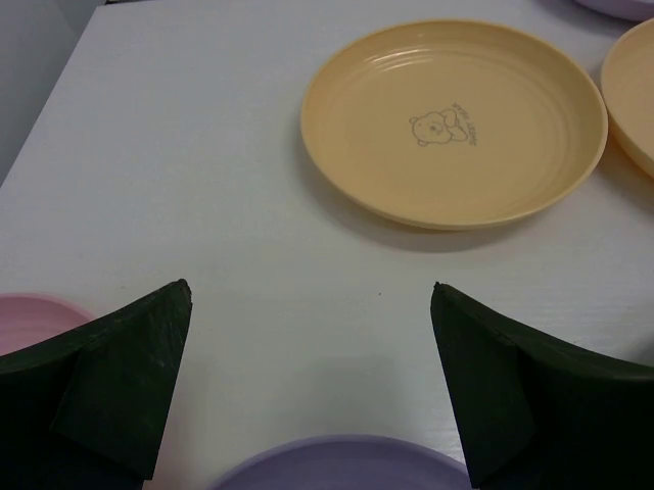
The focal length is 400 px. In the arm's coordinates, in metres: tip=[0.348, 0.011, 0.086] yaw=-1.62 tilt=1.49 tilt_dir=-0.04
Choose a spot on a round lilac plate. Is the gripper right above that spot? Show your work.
Round lilac plate: pixel (347, 464)
Where the gripper would land: (333, 363)
Error right in the picture: about 0.006 m
Error up in the picture: about -0.050 m
Picture right, in the arm's axes = (cos(yaw), sin(yaw)) = (cos(-1.62), sin(-1.62)) = (-0.049, -0.999)
Picture up, in the arm's axes = (-sin(yaw), cos(yaw)) = (0.999, -0.049)
Move = error right * picture right + error up * picture up = 0.006 * (-0.049, -0.999) + (-0.050) * (0.999, -0.049) = (-0.050, -0.004) m
New position = tip + move = (0.348, 0.011) + (-0.050, -0.004) = (0.298, 0.007) m
Length of the move = sqrt((-0.050)^2 + (-0.004)^2) = 0.050 m
Lined up (within 0.02 m)? 0.050 >= 0.02, so no
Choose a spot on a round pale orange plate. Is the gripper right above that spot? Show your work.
Round pale orange plate: pixel (455, 123)
Where the gripper would land: (333, 363)
Error right in the picture: about 0.092 m
Error up in the picture: about 0.168 m
Picture right, in the arm's axes = (cos(yaw), sin(yaw)) = (cos(-1.62), sin(-1.62)) = (-0.049, -0.999)
Picture up, in the arm's axes = (-sin(yaw), cos(yaw)) = (0.999, -0.049)
Move = error right * picture right + error up * picture up = 0.092 * (-0.049, -0.999) + 0.168 * (0.999, -0.049) = (0.163, -0.100) m
New position = tip + move = (0.348, 0.011) + (0.163, -0.100) = (0.511, -0.089) m
Length of the move = sqrt(0.163^2 + (-0.100)^2) = 0.191 m
Lined up (within 0.02 m)? 0.191 >= 0.02, so no
